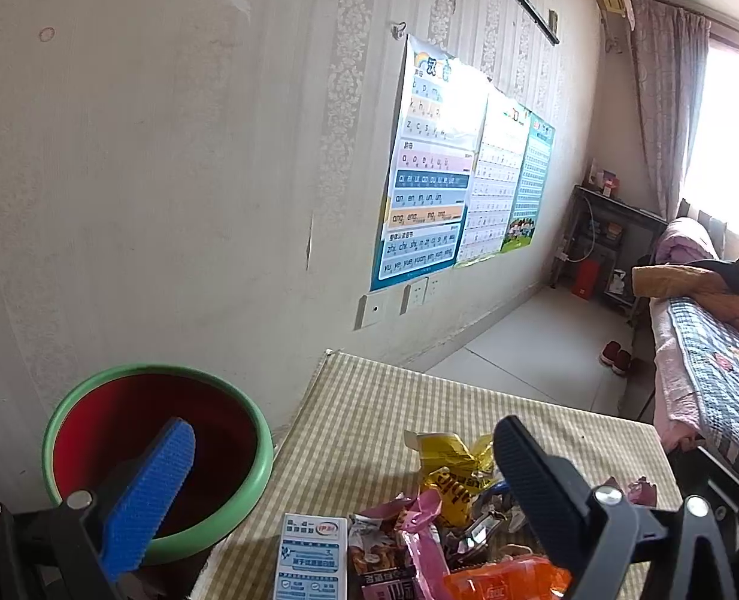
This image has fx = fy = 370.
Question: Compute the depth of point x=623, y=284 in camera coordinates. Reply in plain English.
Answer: From the lens, point x=623, y=284 is about 84.1 inches away.

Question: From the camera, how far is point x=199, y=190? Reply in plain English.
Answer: Point x=199, y=190 is at a depth of 18.3 inches.

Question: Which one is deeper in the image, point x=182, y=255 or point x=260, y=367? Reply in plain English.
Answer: Of point x=260, y=367 and point x=182, y=255, the one with the larger depth is point x=260, y=367.

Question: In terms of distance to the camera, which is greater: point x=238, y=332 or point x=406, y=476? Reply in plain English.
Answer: Out of point x=238, y=332 and point x=406, y=476, the one further from the camera is point x=238, y=332.

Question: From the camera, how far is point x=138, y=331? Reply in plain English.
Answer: The camera is separated from point x=138, y=331 by 18.5 inches.

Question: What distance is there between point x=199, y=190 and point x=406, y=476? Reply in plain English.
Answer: The distance from point x=199, y=190 to point x=406, y=476 is 17.8 inches.

